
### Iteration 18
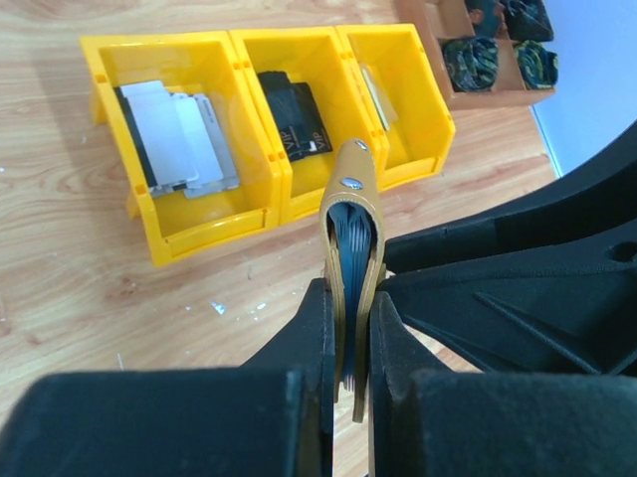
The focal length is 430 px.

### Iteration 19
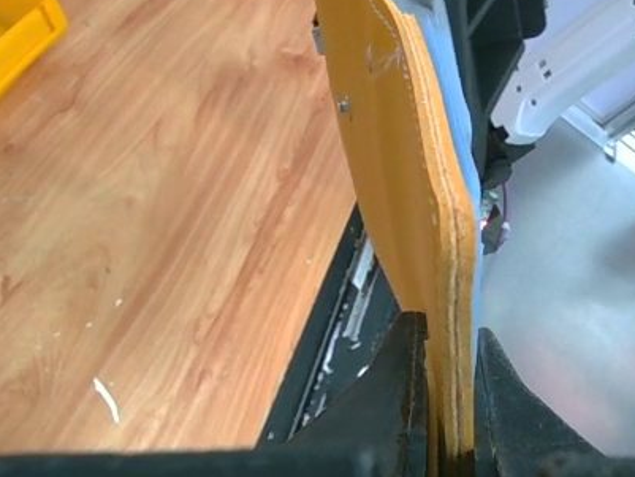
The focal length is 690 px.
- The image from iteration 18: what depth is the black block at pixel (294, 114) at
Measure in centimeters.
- Around 47.9 centimeters
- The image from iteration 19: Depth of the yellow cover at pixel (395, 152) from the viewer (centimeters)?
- Around 12.6 centimeters

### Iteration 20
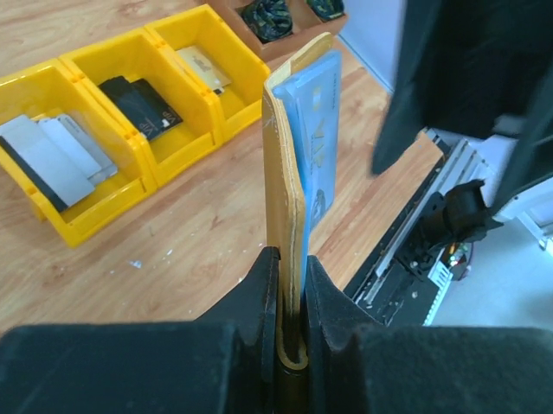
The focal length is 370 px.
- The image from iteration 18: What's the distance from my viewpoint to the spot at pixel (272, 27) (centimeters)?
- Around 51.1 centimeters
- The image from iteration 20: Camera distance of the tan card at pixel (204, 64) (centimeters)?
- Around 60.5 centimeters
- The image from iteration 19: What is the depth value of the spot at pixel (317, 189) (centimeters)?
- Around 66.5 centimeters
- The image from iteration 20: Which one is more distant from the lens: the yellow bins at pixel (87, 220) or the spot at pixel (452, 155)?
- The spot at pixel (452, 155)
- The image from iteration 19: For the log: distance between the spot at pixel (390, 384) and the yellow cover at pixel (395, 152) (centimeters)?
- Around 4.6 centimeters
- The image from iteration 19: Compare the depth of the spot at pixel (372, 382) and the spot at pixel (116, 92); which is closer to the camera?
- The spot at pixel (372, 382)
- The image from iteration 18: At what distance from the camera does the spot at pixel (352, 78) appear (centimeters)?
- Around 45.1 centimeters
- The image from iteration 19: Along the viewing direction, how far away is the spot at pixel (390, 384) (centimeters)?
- Around 9.9 centimeters
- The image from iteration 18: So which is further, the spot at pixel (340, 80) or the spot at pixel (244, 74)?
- The spot at pixel (340, 80)
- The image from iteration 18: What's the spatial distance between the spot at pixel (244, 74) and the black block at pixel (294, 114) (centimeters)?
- Around 9.5 centimeters
